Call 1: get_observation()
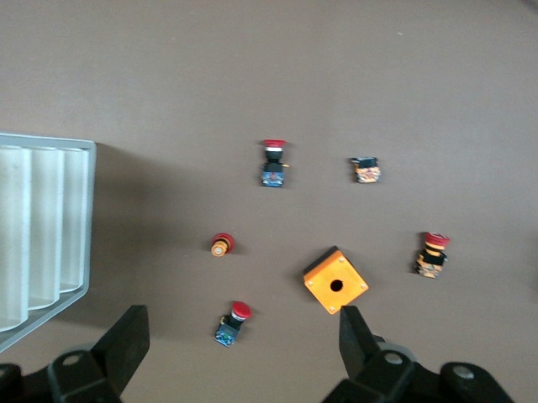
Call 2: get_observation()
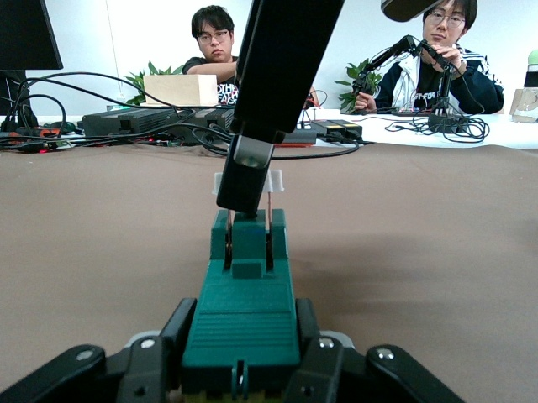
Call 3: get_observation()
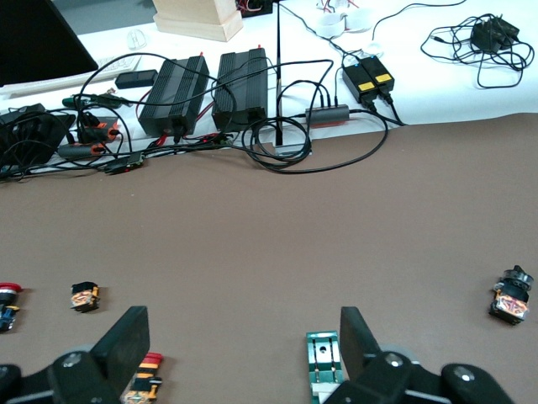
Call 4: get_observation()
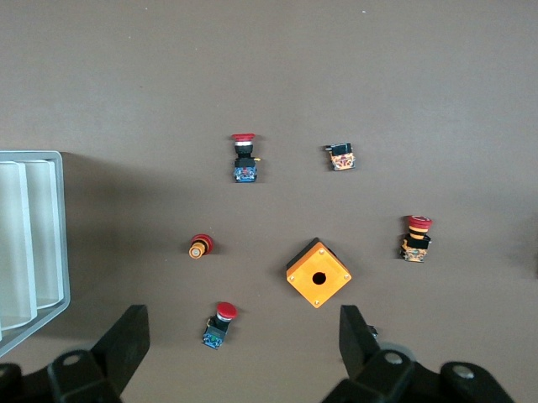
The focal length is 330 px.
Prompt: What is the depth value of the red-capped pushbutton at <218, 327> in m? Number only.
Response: 0.577

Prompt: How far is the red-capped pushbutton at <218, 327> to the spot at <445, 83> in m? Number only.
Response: 0.559

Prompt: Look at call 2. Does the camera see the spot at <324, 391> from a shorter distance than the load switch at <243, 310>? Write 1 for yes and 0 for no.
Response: 1

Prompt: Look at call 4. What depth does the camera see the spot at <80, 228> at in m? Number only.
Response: 0.574

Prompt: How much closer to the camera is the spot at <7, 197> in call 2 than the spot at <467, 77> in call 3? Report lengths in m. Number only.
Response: 0.376

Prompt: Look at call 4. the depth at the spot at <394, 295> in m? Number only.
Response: 0.584

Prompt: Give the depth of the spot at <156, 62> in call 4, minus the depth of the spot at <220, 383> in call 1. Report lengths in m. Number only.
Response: -0.112

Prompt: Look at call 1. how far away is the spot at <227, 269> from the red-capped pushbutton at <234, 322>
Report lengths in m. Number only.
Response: 0.096

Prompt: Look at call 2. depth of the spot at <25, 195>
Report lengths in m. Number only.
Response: 0.373

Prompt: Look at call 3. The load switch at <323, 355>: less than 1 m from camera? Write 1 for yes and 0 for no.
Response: 1

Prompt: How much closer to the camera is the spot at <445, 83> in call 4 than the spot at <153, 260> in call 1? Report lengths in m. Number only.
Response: 0.080

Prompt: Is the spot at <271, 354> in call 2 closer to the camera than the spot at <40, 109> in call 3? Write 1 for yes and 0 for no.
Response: 1

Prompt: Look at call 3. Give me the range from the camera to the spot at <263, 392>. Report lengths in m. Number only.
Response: 0.441

